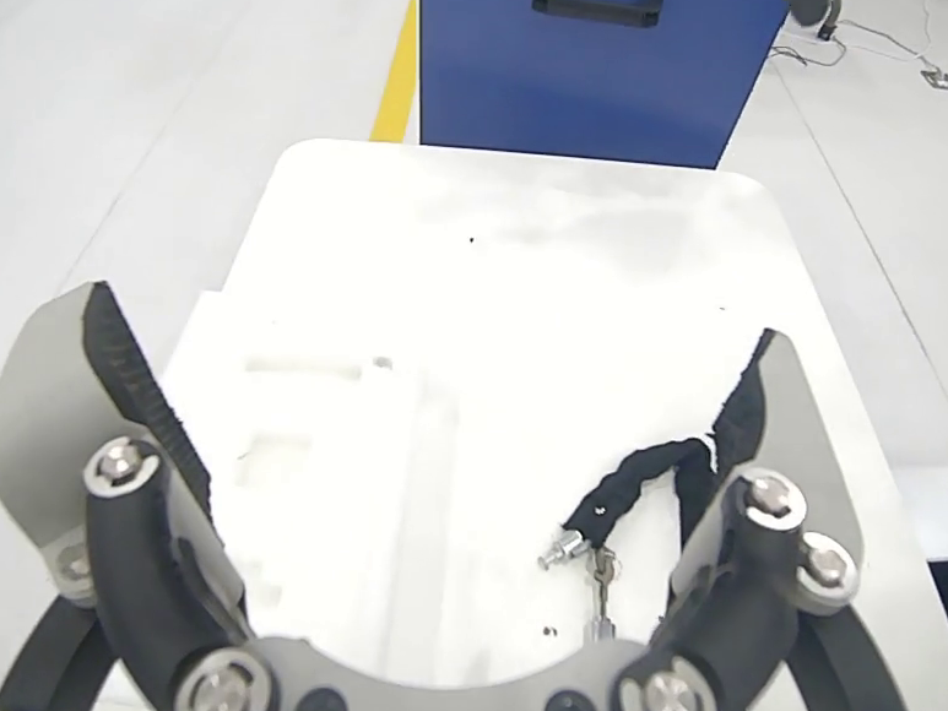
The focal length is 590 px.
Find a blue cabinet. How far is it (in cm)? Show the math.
Position in the image: (585, 53)
Opposite edges: (420, 6), (774, 37)
Apparent size = sqrt((774 - 420)^2 + (37 - 6)^2) = 355 px
True size: about 40.5 cm
Distance from the camera = focal length * true size / apparent size = 590 * 40.5 / 355 = 67.3 cm
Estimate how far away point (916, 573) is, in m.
0.42
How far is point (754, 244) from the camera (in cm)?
64.7
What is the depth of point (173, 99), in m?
1.86
